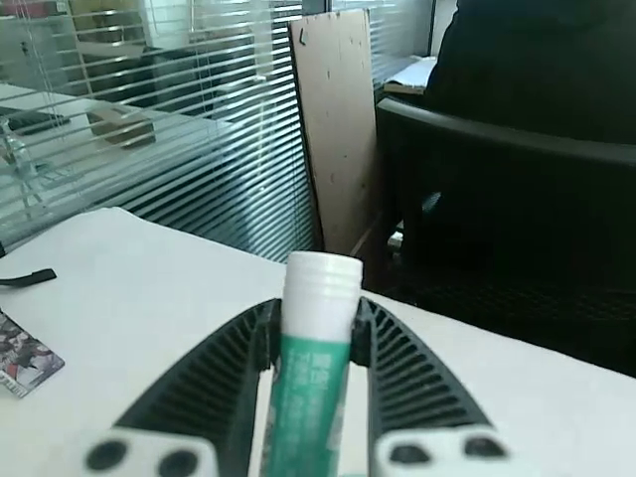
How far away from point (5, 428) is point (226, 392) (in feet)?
1.429

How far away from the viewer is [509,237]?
2.135ft

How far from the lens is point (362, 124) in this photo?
1448 mm

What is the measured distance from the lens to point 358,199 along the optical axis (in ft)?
4.845

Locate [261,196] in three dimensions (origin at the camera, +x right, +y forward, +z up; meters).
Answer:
(-0.184, 1.243, 0.118)

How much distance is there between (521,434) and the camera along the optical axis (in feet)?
1.280

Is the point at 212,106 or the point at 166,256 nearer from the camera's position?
the point at 166,256

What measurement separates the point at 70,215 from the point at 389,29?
49.57 inches

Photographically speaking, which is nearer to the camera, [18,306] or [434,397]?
[434,397]

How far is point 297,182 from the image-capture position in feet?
4.517

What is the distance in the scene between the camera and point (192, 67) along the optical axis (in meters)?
0.962

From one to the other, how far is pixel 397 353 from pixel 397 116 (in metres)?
0.508

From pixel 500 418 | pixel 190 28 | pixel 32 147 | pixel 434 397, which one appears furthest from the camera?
pixel 190 28

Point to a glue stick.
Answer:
[315,342]

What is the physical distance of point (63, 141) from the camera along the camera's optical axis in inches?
30.06

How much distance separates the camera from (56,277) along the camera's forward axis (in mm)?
604

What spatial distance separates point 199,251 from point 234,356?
0.576 m

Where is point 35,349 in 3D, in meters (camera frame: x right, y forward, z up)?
(-0.303, 0.465, -0.114)
